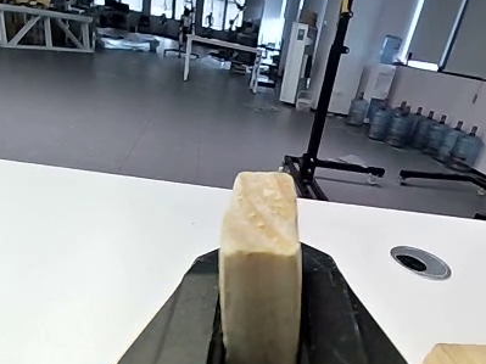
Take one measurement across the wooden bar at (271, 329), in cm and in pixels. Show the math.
True size ≈ 1.3 cm
Edge pixels: (222, 329), (299, 329)
Apparent size = 299 - 222 = 77 px
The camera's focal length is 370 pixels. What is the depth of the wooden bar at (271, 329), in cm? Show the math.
Depth = focal length × true size / apparent size = 370 × 1.3 / 77 = 6.2 cm
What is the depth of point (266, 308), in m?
0.06
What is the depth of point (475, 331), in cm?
28.8
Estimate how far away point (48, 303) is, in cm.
23.1
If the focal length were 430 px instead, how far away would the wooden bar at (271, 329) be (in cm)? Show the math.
Depth = focal length × true size / apparent size = 430 × 1.3 / 77 = 7.3 cm
